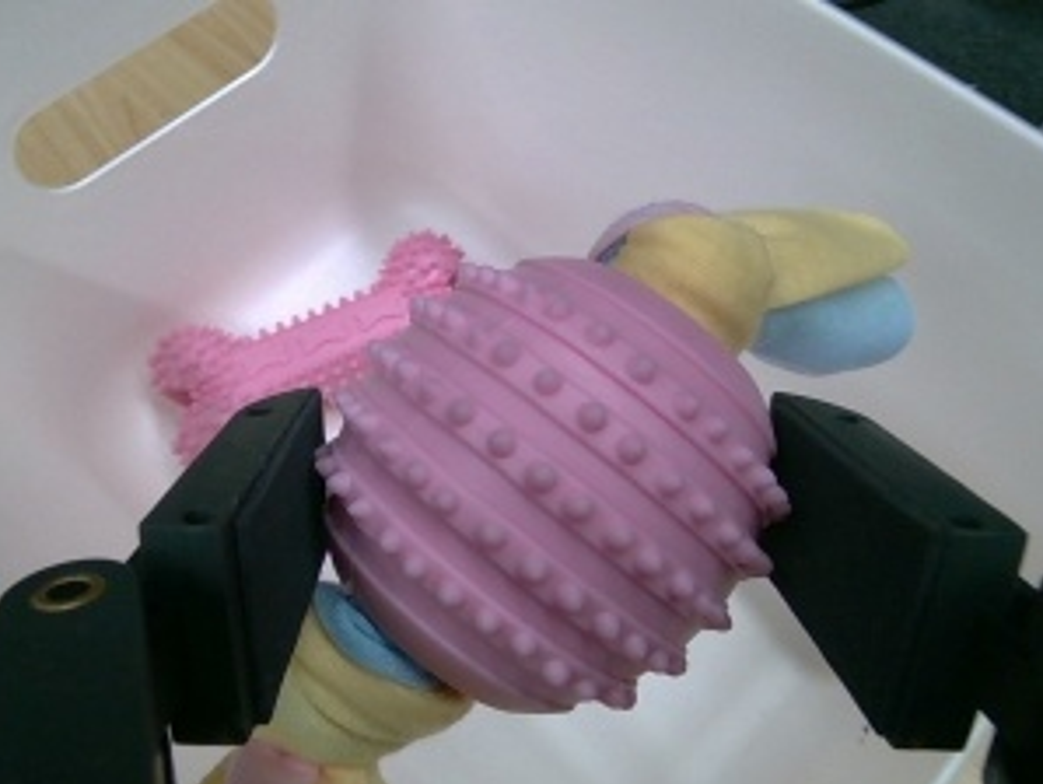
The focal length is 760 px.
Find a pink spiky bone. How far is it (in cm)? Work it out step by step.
Pixel: (218, 369)
Edges: (174, 398), (457, 267)
Span in the image = √((457 − 174)² + (398 − 267)²) = 312 px
Actual span ≈ 10.5 cm
Distance from the camera = focal length × actual span ÷ span in the image = 760 × 10.5 ÷ 312 = 25.6 cm
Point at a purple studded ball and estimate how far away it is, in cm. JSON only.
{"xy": [558, 495], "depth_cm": 7.6}
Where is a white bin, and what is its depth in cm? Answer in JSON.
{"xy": [484, 120], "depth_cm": 25.2}
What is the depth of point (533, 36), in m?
0.213
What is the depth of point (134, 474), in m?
0.254
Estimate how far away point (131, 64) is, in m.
0.344
